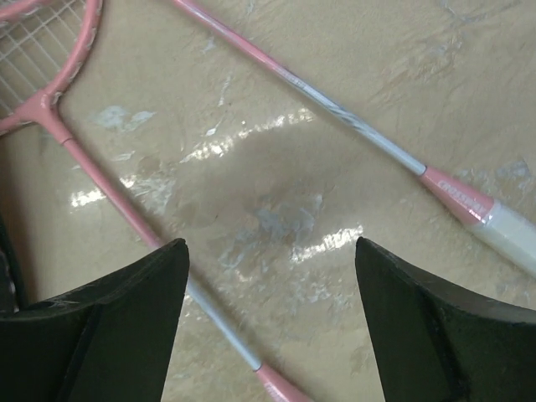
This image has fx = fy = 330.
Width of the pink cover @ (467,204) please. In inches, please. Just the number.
0.7
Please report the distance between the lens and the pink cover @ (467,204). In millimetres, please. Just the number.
196
